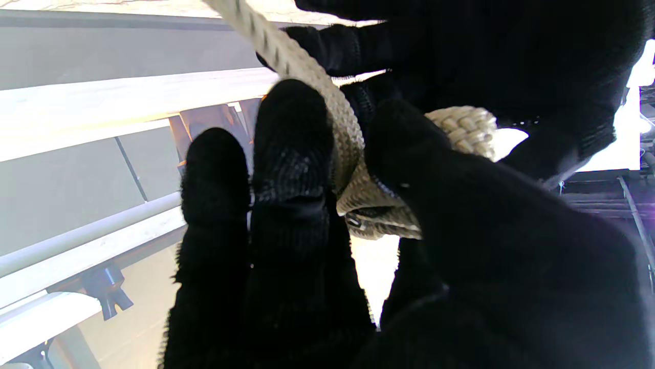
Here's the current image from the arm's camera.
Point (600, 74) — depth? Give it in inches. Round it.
roughly 4 inches
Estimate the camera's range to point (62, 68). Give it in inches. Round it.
roughly 12 inches
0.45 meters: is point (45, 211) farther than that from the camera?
no
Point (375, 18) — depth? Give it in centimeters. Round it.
roughly 14 centimeters
